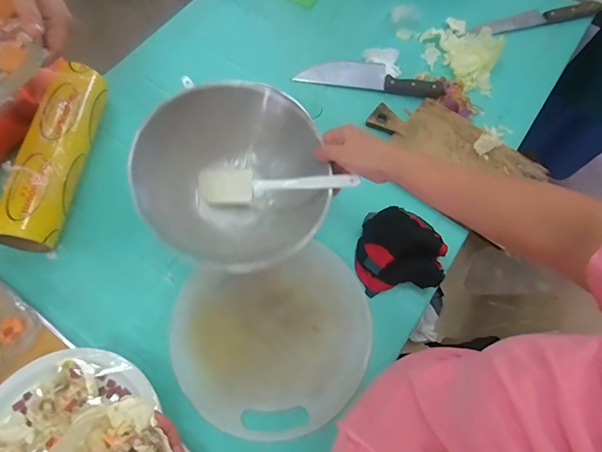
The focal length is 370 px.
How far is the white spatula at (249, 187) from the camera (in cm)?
49.5
